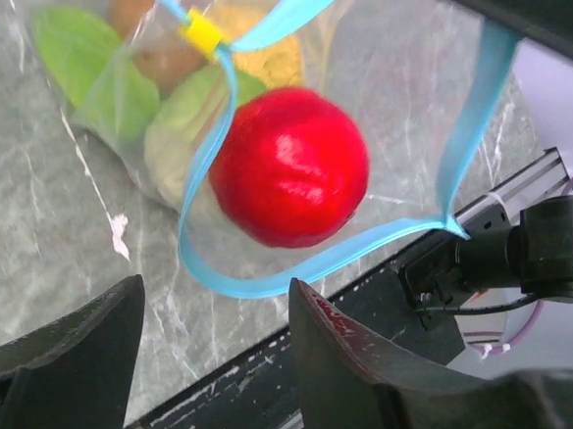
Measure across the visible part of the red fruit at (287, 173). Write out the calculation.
Physical size ~ 6.8 cm
Edge pixels: (249, 234), (331, 104)
Size in pixels = sqrt((331 - 249)**2 + (234 - 104)**2) = 154 px
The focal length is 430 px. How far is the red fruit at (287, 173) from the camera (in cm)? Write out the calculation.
Distance = focal length * physical size / size in pixels = 430 * 6.8 / 154 = 19.0 cm
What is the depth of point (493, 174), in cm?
52.6
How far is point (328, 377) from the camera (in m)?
0.08
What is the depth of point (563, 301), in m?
0.36
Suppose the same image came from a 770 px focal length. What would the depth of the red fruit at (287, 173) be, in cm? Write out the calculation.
Distance = focal length * physical size / size in pixels = 770 * 6.8 / 154 = 34.0 cm
